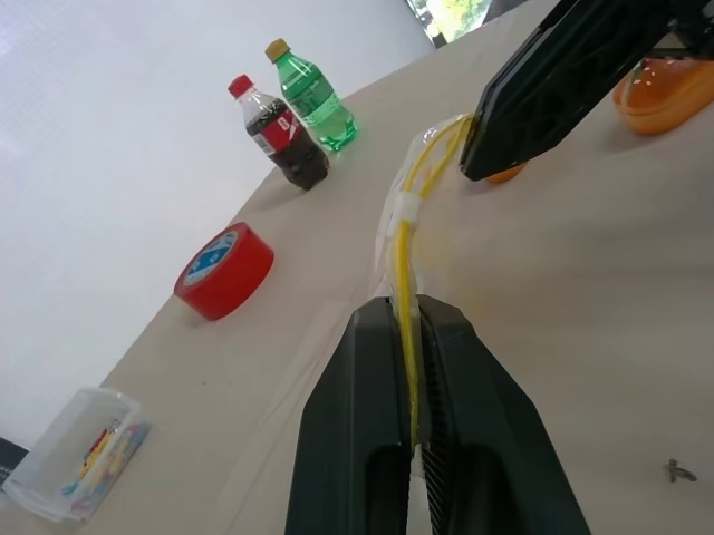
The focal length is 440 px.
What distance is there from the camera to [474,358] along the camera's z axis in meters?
0.071

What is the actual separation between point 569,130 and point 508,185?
0.172m

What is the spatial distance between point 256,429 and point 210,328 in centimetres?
20.6

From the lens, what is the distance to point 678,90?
23.8cm

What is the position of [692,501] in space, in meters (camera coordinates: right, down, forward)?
(0.102, 0.070, 0.132)

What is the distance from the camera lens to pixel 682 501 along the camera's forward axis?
0.134 metres

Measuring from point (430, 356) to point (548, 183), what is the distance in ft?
0.814

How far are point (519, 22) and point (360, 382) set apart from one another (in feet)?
1.963

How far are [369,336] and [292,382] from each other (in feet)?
0.821

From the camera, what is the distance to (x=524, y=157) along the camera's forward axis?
152mm

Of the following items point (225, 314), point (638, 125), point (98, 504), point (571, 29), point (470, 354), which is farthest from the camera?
point (225, 314)

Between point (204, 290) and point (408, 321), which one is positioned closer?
point (408, 321)

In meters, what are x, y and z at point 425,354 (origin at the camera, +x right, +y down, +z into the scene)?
(0.012, 0.015, 0.079)

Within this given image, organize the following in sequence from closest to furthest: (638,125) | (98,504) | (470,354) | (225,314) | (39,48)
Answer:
(470,354) < (638,125) < (98,504) < (225,314) < (39,48)

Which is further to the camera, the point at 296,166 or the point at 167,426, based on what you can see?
the point at 296,166

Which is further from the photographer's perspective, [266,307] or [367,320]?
[266,307]

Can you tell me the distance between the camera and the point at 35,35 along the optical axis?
689 mm

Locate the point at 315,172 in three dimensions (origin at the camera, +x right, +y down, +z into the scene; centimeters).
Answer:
(-5.5, -13.1, 57.9)

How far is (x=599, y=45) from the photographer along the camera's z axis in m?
0.125

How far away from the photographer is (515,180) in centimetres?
31.0

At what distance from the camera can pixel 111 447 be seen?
1.240 ft

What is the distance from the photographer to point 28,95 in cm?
68.0

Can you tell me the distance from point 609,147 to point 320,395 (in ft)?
0.912
